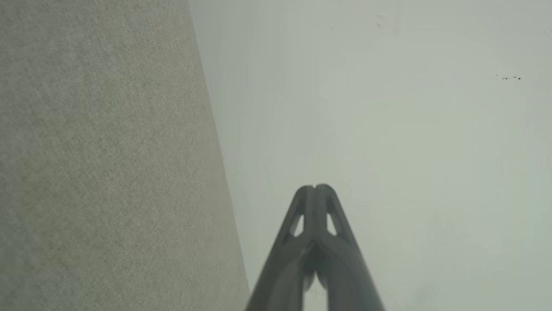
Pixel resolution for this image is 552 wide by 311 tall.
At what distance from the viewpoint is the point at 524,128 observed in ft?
1.433

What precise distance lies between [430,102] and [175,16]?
36.0 centimetres

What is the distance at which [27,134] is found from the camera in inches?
6.13

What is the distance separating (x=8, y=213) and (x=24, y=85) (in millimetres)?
57

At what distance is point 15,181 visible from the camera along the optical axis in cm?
15.0

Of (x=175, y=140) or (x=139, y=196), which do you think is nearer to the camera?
(x=139, y=196)

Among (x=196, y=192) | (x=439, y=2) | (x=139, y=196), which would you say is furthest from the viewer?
(x=439, y=2)

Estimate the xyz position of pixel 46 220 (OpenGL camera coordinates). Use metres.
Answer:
(-0.110, -0.032, -0.164)

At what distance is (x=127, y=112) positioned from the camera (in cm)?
21.9

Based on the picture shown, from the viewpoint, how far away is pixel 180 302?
0.281 metres

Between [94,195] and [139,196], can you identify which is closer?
[94,195]

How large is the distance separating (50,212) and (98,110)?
0.062 metres

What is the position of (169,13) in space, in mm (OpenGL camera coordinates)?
(-84, 113, -270)

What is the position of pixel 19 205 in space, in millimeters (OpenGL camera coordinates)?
(-113, -22, -152)

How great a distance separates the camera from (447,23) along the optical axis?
409 millimetres

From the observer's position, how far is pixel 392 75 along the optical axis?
449mm

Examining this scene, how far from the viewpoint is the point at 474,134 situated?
1.487 ft

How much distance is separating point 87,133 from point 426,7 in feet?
1.406

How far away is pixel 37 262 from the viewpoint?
0.524ft

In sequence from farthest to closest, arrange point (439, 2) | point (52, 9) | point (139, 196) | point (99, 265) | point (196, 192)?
point (439, 2) → point (196, 192) → point (139, 196) → point (99, 265) → point (52, 9)

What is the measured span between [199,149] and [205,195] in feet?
0.158

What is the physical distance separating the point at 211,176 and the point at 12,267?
0.676 ft

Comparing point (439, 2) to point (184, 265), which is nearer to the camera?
point (184, 265)
